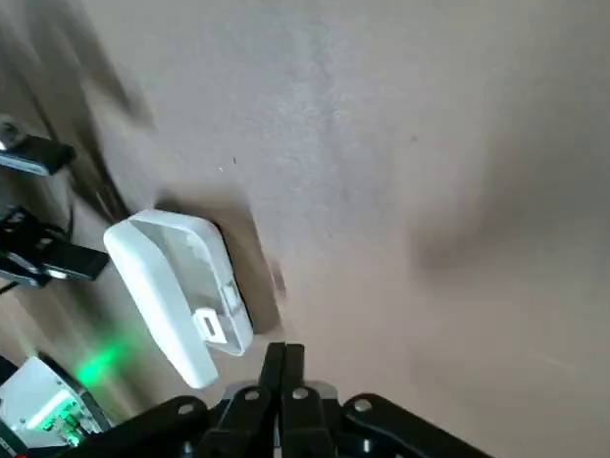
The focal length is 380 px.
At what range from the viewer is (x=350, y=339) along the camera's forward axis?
22.8cm

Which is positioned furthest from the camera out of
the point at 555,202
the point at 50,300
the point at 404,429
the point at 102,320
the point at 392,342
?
the point at 50,300

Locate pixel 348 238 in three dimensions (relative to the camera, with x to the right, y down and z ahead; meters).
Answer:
(0.021, 0.005, 0.187)

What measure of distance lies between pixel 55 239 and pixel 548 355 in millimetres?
326

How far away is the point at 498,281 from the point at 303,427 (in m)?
0.11

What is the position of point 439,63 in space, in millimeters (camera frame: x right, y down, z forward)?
(45, -55, 125)

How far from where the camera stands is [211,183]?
0.22m

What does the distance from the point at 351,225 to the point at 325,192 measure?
0.065 feet

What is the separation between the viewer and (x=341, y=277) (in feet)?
0.67

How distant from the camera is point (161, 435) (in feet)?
0.30

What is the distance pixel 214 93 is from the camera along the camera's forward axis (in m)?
0.18

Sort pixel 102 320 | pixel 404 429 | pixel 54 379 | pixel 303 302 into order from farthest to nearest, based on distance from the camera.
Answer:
pixel 54 379
pixel 102 320
pixel 303 302
pixel 404 429

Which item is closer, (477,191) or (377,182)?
(477,191)

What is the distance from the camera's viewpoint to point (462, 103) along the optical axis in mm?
128

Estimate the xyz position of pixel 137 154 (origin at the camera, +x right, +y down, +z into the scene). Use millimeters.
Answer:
(-105, -47, 239)

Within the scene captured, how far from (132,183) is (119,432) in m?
0.20

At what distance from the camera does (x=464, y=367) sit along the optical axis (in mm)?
192

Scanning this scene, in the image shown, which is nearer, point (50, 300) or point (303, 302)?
point (303, 302)

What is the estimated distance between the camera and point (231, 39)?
161 mm

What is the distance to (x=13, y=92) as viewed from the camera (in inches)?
10.95

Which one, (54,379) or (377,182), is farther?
(54,379)

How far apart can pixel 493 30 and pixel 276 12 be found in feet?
0.26

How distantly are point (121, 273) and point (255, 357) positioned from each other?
12.5cm
